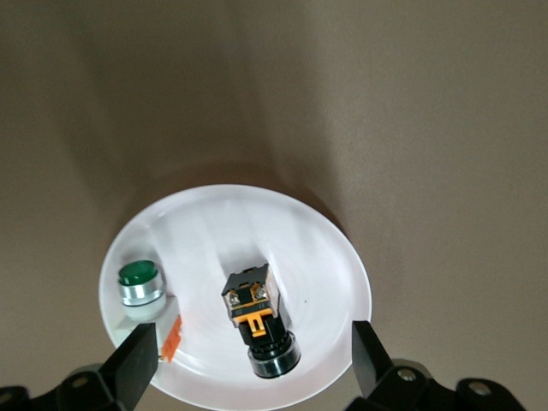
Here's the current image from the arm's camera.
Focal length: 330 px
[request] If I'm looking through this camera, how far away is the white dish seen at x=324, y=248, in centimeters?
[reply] I'd say 22.3 cm.
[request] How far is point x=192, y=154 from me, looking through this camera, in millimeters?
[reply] Roughly 209 mm from the viewpoint.
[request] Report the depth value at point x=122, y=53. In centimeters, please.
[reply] Its depth is about 18.9 cm.
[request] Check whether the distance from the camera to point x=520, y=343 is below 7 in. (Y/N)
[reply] N
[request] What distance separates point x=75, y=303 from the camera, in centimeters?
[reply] I'd estimate 24.9 cm.
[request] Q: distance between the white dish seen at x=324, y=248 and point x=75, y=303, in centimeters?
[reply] Somewhere around 19.2 cm.
